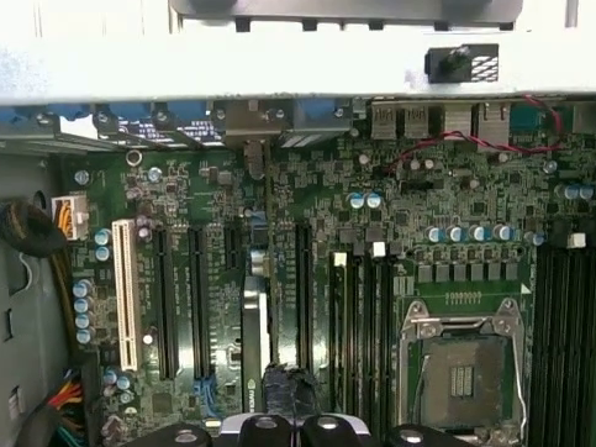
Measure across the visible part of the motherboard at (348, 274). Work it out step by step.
Actual size ≈ 27.5 cm
Edge pixels: (72, 270), (536, 277)
Apparent size = √((536 − 72)² + (277 − 270)²) = 464 px
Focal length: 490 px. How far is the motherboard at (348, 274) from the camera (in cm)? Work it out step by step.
Distance = focal length × actual size / apparent size = 490 × 27.5 / 464 = 29.0 cm
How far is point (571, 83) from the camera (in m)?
0.128
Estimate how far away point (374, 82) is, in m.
0.128
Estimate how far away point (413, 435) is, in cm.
10.1
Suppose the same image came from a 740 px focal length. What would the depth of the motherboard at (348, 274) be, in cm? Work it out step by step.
Distance = focal length × actual size / apparent size = 740 × 27.5 / 464 = 43.9 cm
